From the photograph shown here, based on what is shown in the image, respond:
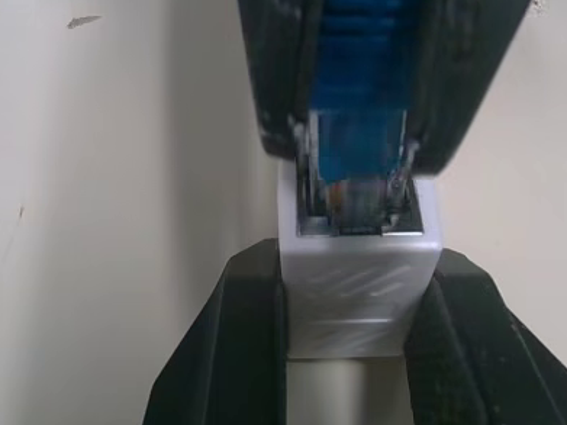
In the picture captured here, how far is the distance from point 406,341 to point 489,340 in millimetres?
22

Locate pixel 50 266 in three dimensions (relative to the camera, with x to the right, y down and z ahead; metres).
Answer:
(-0.041, 0.009, 0.102)

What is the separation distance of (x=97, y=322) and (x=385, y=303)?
0.049 metres

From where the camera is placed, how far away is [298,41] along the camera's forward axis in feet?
0.179

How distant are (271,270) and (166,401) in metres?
0.023

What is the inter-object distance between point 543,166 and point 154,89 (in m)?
0.080

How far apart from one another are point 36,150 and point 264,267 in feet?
0.196

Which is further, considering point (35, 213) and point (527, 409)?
point (35, 213)

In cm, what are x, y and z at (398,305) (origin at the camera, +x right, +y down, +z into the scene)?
(1.6, 1.3, 8.1)

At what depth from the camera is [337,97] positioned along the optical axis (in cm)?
6.0

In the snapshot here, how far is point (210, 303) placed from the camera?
73 millimetres

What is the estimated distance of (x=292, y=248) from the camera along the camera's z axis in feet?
0.241

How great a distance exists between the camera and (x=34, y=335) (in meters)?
0.096

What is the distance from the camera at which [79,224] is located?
0.346 feet

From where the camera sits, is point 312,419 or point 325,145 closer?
point 325,145

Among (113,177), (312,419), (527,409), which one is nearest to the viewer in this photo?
(527,409)

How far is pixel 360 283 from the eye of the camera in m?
0.077

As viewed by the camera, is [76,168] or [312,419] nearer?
[312,419]

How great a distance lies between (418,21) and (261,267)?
0.131ft

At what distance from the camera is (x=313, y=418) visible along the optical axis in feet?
0.283

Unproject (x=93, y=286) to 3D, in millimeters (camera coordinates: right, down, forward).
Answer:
(-33, 13, 100)

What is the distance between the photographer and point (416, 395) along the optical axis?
0.080 metres

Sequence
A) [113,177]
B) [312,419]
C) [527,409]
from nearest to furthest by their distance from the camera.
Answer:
[527,409], [312,419], [113,177]
